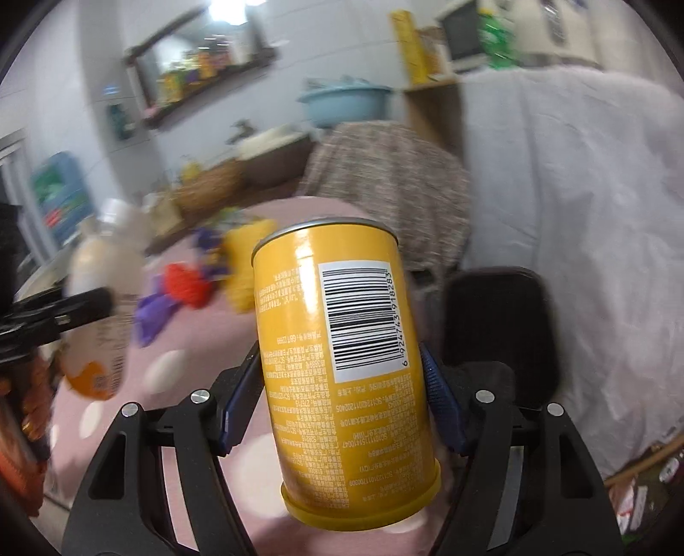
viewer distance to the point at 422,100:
39.6 inches
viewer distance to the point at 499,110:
15.1 inches
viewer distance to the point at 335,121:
30.4 inches
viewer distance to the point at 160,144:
41.0 inches
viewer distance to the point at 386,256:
3.7 inches
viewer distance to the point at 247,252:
10.6 inches
